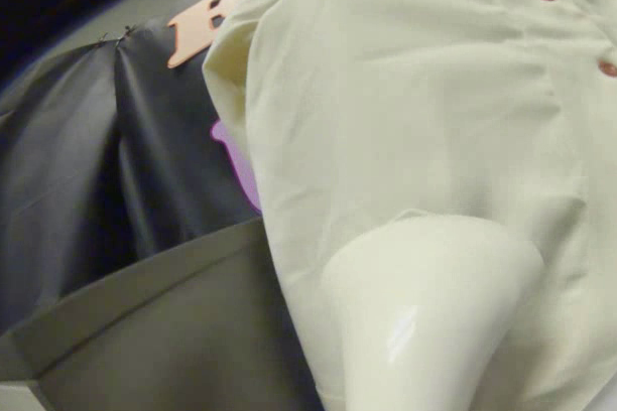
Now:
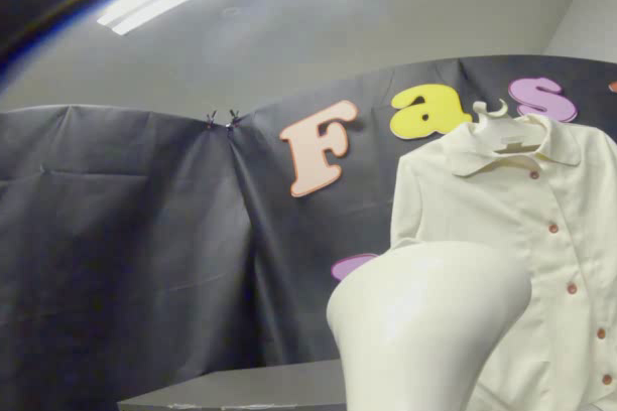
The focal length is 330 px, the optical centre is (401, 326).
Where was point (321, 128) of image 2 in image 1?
[213, 3]
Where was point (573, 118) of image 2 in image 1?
out of view
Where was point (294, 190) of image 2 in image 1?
[171, 62]
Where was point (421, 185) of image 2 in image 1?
out of view
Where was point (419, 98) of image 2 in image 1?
out of view
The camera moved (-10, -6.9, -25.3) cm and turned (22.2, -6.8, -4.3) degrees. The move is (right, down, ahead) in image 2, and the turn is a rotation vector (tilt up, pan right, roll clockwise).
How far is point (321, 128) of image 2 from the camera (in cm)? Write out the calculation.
Same point in image 1: (213, 3)
Lens distortion: too large to triangulate
Depth ≈ 80.9 cm
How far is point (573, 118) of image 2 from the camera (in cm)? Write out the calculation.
Same point in image 1: out of view, so can't triangulate
Depth ≈ 67.7 cm
